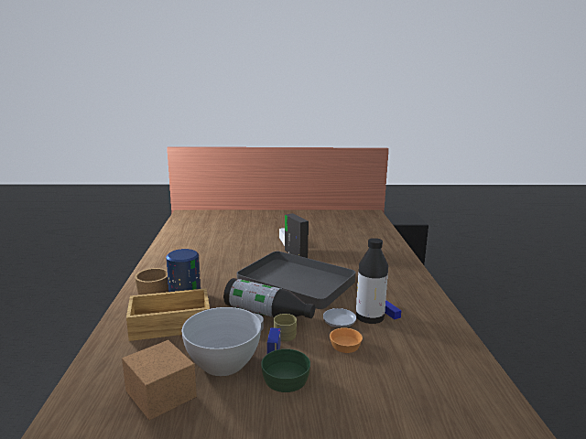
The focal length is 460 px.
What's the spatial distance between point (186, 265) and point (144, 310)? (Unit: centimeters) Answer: 13 centimetres.
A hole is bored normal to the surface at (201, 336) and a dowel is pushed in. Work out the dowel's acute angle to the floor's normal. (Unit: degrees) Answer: 65 deg.
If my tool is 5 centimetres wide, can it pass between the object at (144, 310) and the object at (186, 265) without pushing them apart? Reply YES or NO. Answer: NO.
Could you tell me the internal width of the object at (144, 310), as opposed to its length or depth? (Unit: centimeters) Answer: 8 centimetres.
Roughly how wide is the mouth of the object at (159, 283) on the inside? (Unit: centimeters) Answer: 7 centimetres.
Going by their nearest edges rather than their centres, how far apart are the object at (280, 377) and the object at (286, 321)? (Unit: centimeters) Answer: 7 centimetres.
